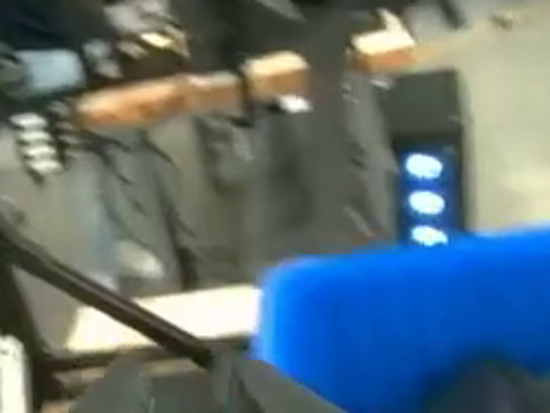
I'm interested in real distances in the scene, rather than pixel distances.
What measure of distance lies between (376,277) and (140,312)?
280 mm

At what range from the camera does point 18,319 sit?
0.745 meters

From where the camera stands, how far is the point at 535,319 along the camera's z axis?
2.066 ft

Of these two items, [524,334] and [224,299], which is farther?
[224,299]

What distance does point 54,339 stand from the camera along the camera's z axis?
31.83 inches

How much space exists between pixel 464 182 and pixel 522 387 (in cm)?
159.4

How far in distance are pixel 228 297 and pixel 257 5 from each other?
2.088ft

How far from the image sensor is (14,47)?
6.197 ft

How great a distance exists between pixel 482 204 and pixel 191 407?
2163mm

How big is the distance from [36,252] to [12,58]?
4.162 ft

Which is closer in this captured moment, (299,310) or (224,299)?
(299,310)

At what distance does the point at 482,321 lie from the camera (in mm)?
631

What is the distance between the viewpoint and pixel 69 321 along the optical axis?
34.13 inches

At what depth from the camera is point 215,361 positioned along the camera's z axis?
768 mm

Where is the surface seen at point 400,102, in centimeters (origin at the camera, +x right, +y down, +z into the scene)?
(35.3, -30.0, 224.1)

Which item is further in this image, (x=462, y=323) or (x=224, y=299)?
(x=224, y=299)

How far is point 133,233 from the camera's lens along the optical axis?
2101 millimetres

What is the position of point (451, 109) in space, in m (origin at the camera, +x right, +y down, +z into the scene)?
(0.468, -0.262, 2.125)

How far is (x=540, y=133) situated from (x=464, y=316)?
8.709ft

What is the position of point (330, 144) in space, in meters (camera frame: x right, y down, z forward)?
(0.049, -0.058, 0.717)

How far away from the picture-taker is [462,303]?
625 millimetres
